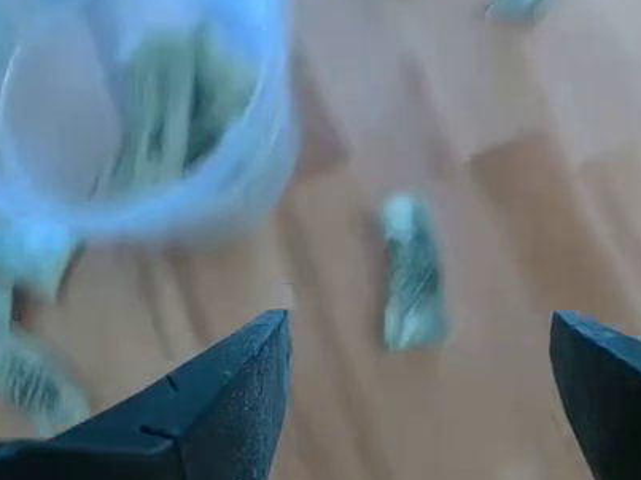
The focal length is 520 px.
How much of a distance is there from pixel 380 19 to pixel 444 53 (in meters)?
0.034

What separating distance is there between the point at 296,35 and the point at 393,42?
0.147 feet

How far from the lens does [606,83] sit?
0.212 metres

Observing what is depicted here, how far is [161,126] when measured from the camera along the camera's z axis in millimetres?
229

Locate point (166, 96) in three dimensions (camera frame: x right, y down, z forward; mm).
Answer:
(-65, -62, 229)

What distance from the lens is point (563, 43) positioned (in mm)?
219

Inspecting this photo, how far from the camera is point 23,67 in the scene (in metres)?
0.256

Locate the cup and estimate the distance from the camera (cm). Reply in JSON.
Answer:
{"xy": [101, 97], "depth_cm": 24.7}

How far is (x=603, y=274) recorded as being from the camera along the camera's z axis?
0.195 metres

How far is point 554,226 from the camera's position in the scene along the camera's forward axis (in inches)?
7.96

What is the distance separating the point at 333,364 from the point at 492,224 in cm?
8.6

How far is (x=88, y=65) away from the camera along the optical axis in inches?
9.89

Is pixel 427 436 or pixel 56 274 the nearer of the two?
pixel 427 436

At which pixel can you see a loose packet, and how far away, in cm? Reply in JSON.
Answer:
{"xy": [411, 272], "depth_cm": 20.5}

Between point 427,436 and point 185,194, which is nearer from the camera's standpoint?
point 185,194

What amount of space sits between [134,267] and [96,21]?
0.401 ft

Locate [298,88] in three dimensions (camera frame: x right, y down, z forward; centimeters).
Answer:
(-0.9, -6.8, 23.3)

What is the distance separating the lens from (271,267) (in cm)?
21.6

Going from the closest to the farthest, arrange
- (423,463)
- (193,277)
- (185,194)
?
1. (185,194)
2. (423,463)
3. (193,277)
